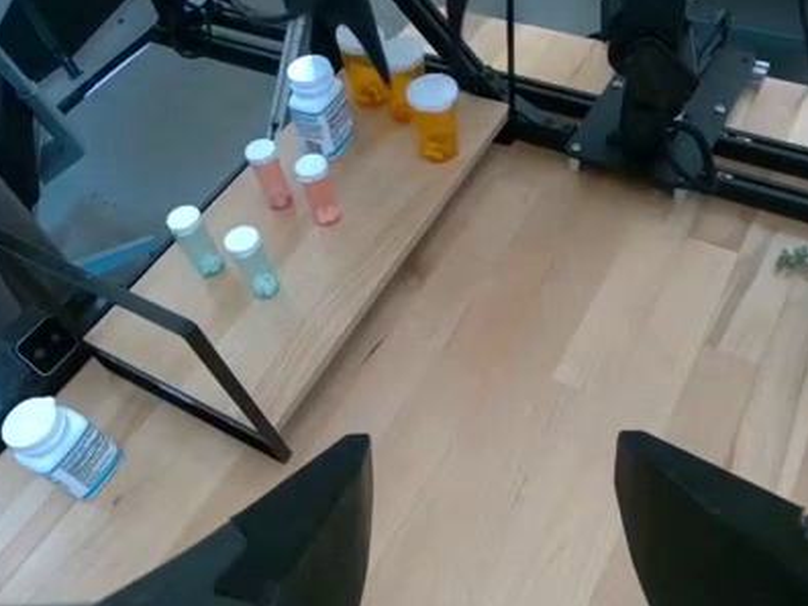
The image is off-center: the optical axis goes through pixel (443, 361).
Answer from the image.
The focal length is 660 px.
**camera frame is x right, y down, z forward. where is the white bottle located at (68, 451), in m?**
[-0.270, 0.072, 0.473]

